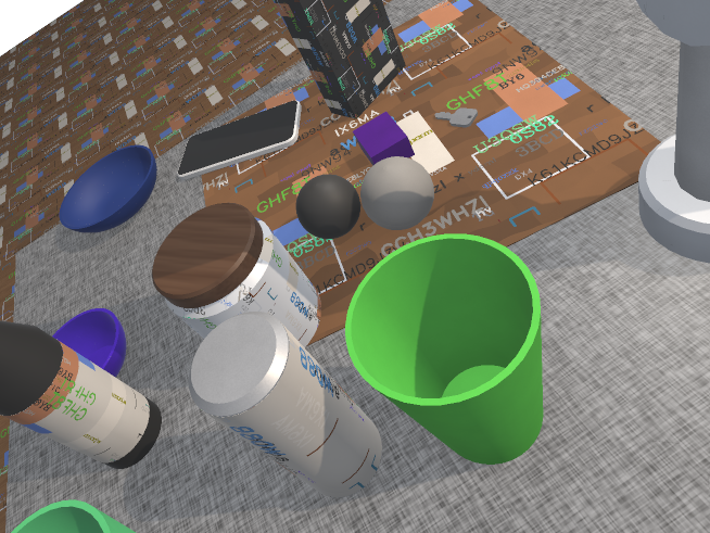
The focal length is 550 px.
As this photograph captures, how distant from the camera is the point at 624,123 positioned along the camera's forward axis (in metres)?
0.42

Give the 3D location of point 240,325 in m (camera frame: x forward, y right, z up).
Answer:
(0.261, -0.055, -0.028)

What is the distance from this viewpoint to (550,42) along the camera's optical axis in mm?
510

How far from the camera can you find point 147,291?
52.0 cm

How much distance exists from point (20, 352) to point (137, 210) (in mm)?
290

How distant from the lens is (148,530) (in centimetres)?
37.0

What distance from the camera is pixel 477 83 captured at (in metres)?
0.51

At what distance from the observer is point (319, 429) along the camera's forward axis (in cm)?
27.4

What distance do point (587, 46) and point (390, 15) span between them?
25.5 cm

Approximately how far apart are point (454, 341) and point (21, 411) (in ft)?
0.87

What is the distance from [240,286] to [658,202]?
0.26m

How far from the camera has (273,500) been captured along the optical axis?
350 millimetres

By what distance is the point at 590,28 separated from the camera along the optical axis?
1.642 feet

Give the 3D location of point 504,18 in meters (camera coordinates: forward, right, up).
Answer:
(0.560, 0.152, 0.252)

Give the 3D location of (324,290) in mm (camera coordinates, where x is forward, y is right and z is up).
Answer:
(435, -25, -19)

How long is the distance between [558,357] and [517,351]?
0.129 ft

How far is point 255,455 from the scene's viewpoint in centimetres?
37.3
